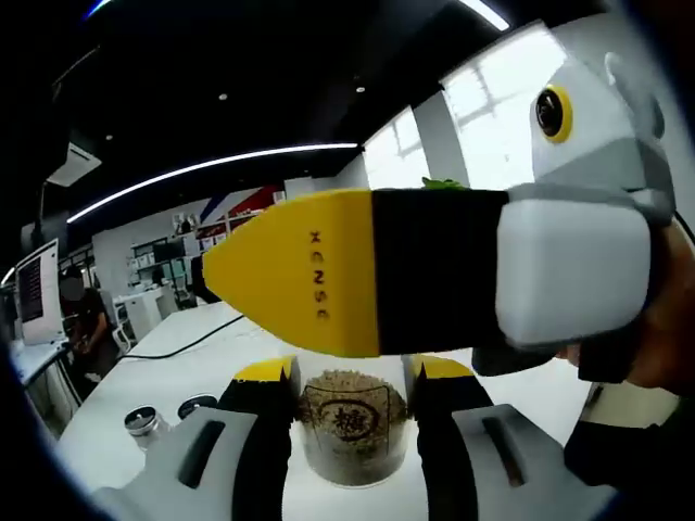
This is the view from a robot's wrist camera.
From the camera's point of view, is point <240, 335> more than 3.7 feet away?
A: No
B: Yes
A: No
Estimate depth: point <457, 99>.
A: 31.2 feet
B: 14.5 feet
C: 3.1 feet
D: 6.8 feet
D: 6.8 feet
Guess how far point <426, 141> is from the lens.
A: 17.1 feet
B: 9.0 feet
B: 9.0 feet
